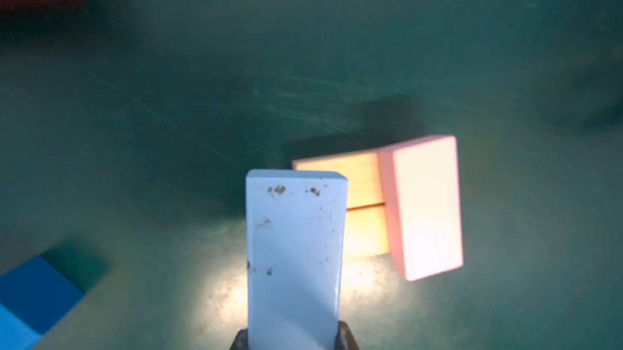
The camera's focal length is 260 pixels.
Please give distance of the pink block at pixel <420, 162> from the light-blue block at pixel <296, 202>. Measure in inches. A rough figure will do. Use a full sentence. Measured point to point, the pink block at pixel <420, 162> and the light-blue block at pixel <296, 202> are 3 in apart.
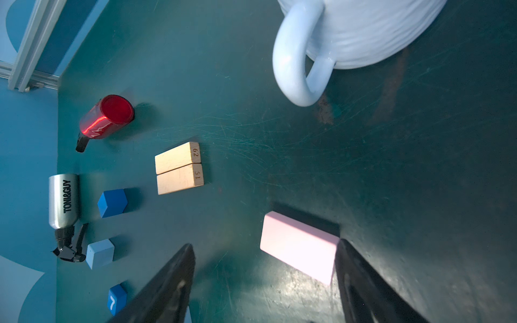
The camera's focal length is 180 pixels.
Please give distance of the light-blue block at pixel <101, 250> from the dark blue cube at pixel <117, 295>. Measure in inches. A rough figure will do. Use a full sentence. Measured point to point, the light-blue block at pixel <101, 250> and the dark blue cube at pixel <117, 295> are 3 in apart.
